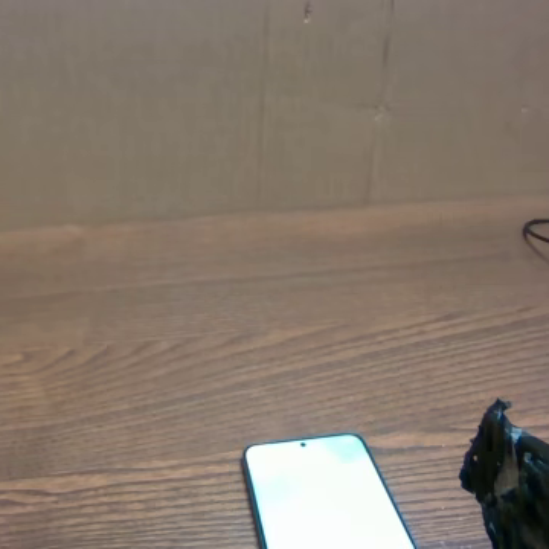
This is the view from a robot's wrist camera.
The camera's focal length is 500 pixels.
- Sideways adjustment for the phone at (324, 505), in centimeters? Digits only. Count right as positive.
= 6.4
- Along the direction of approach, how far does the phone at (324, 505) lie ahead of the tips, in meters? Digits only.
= 0.112
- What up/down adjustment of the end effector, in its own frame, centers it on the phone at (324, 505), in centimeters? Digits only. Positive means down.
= 15.5
